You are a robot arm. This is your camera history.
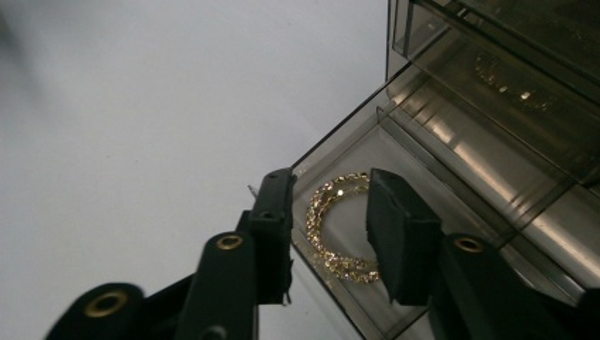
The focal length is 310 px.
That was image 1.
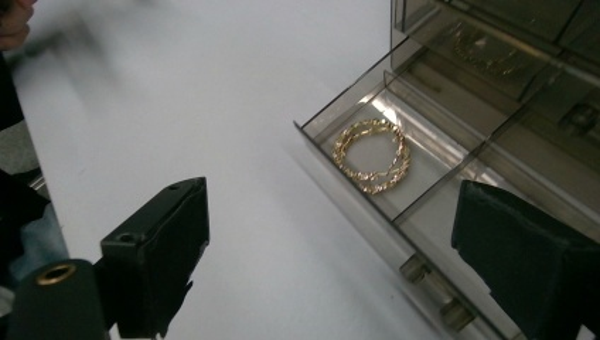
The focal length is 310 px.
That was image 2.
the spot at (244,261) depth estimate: 18.7 cm.
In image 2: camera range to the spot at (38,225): 37.7 cm.
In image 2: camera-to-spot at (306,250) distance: 17.9 cm.
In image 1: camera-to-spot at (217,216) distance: 16.1 cm.
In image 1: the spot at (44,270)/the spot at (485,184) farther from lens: The spot at (44,270).
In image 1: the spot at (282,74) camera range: 17.8 cm.
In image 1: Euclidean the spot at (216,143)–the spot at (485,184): 13.7 cm.
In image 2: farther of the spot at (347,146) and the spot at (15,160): The spot at (15,160).
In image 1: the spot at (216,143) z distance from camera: 17.5 cm.
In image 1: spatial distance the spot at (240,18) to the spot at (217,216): 12.9 cm.
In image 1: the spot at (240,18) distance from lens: 20.0 cm.
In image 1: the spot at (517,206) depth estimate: 12.6 cm.
